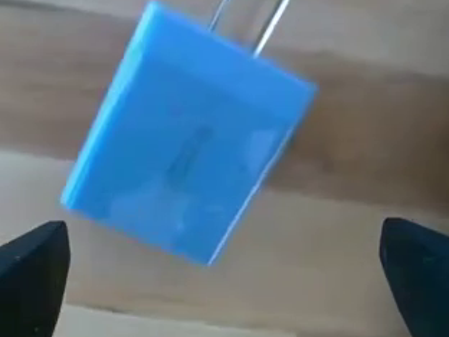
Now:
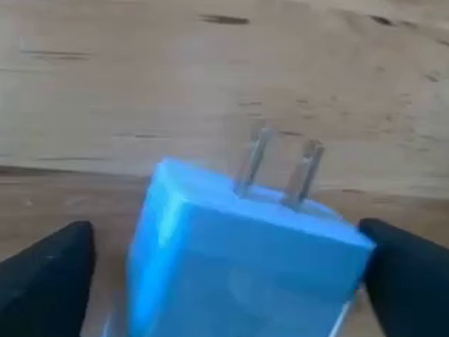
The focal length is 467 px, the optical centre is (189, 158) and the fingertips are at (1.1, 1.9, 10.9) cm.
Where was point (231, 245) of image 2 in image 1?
[189, 54]
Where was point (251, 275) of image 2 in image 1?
[206, 91]
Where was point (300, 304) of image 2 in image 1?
[245, 128]
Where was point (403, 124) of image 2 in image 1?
out of view
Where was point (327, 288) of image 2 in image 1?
[271, 117]
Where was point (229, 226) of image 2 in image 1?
[188, 37]
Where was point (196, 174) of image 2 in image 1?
[176, 11]
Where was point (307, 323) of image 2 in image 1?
[250, 144]
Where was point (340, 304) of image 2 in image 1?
[281, 135]
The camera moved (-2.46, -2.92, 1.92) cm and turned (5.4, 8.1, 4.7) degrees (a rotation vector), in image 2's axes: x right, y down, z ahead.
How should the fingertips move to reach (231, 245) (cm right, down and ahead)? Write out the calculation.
Match in image 1: (189, 54)
Lens distortion: small
With the camera's turn undone = (189, 54) rotated by (-5.4, -8.1, -4.7) degrees = (116, 102)
Shift in y = 102 - 245 = -143 px
Pixels from centre = 102 - 158 = -56 px
Depth = (focal length * move down - pixels from centre * move ahead) / shift = (467 * (-2.92) - (-56) * 1.92) / (-143) = (-1363.64 - (-107.52)) / (-143) = -1256.12 / (-143) = 8.8 cm
Right of the camera = (x - centre x) * depth / focal length = (231 - 189) * 8.8 / 467 = 0.8 cm
Down from the camera = (y - centre y) * depth / focal length = (245 - 158) * 8.8 / 467 = 1.6 cm
Offset = (right, down, depth) - fingertips = (0.8, 1.6, 8.8) - (1.1, 1.9, 10.9) = (-0.3, -0.3, -2.1) cm
Is that point where the fingertips would close? yes
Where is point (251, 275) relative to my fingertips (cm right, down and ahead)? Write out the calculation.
Match in image 1: (206, 91)
Lens distortion: small
With the camera's turn undone = (206, 91) rotated by (-5.4, -8.1, -4.7) degrees = (136, 137)
Shift in y = 137 - 275 = -138 px
Pixels from centre = 137 - 158 = -21 px
Depth = (focal length * move down - pixels from centre * move ahead) / shift = (467 * (-2.92) - (-21) * 1.92) / (-138) = (-1363.64 - (-40.32)) / (-138) = -1323.32 / (-138) = 9.6 cm
Right of the camera = (x - centre x) * depth / focal length = (251 - 189) * 9.6 / 467 = 1.3 cm
Down from the camera = (y - centre y) * depth / focal length = (275 - 158) * 9.6 / 467 = 2.4 cm
Offset = (right, down, depth) - fingertips = (1.3, 2.4, 9.6) - (1.1, 1.9, 10.9) = (0.2, 0.5, -1.3) cm
Is that point where the fingertips would close? yes
